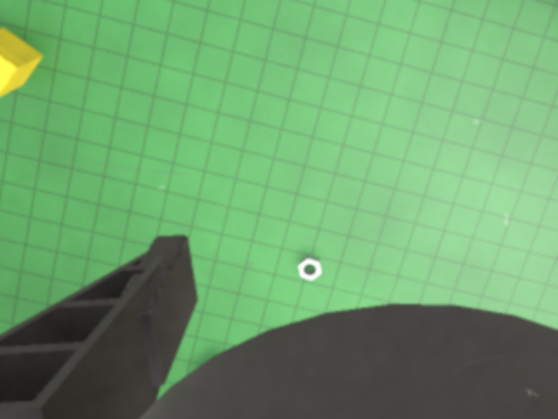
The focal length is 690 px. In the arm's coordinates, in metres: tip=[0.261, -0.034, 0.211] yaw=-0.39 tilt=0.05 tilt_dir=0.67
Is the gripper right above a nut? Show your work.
Nut: at (309, 273)
Going straight down, the gripper lands at: (368, 79)
Gap right in the image ≈ -0.034 m
Gap up in the image ≈ -0.094 m
Image right, in the arm's axes = (cos(yaw), sin(yaw)) = (cos(-0.39), sin(-0.39)) = (0.925, -0.380)
Image up, in the arm's axes = (-sin(yaw), cos(yaw)) = (0.380, 0.925)
Move = gap right × image right + gap up × image up = -0.034 × (0.925, -0.380) + (-0.094) × (0.380, 0.925) = (-0.067, -0.074) m
New position = tip + move = (0.261, -0.034) + (-0.067, -0.074) = (0.194, -0.108) m
Distance to move = √((-0.067)² + (-0.074)²) = 0.100 m
Lined up (within 0.02 m)? 0.100 ≥ 0.02, so no
